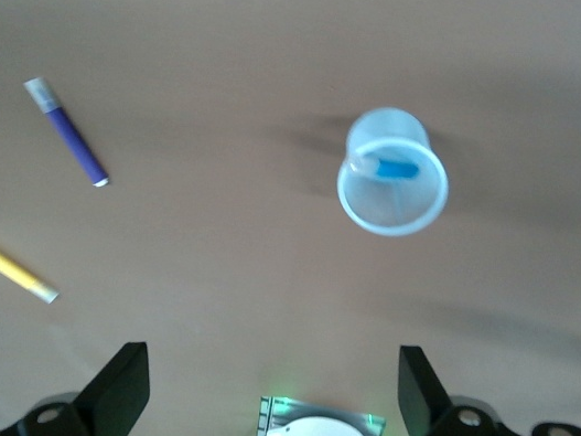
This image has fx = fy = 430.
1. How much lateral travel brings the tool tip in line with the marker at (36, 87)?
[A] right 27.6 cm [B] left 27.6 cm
B
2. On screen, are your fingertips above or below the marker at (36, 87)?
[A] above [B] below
B
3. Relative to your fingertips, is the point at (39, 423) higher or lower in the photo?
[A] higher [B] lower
B
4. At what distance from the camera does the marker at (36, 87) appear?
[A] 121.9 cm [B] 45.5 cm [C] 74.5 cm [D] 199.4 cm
B
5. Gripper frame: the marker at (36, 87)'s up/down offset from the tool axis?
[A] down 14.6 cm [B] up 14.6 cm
B
